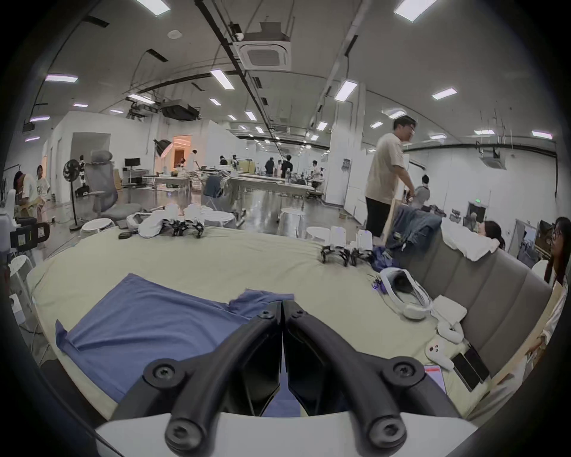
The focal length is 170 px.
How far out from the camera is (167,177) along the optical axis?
7.364 feet

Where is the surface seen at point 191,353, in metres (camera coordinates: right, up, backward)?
(-0.223, -0.295, -0.289)

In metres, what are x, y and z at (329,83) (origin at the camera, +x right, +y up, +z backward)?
(1.395, 4.635, -3.961)

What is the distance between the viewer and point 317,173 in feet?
21.69

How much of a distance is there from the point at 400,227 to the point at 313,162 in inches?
250.85

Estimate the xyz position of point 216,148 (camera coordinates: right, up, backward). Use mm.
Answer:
(-2975, 3420, -6332)

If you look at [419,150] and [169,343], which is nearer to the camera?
[169,343]

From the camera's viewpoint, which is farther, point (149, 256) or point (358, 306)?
point (149, 256)

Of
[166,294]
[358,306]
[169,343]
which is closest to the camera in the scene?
[169,343]

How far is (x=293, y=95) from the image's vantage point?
5767mm

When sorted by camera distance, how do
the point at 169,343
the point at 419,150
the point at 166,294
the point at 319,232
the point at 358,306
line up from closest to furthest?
the point at 169,343
the point at 166,294
the point at 358,306
the point at 319,232
the point at 419,150

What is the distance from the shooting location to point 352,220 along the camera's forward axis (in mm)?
4334

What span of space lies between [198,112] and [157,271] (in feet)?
26.24

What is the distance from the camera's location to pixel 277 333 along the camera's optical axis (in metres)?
0.09

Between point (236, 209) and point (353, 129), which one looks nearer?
point (236, 209)

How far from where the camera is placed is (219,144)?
644.5 centimetres

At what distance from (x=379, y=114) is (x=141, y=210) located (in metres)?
8.31

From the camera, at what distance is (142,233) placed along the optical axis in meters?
0.77

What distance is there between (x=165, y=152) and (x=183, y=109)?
190.3 cm

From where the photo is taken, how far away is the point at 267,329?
7.6cm

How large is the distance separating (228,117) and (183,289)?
8231 mm

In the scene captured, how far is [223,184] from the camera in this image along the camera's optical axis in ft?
7.32

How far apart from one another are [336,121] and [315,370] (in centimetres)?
683.1
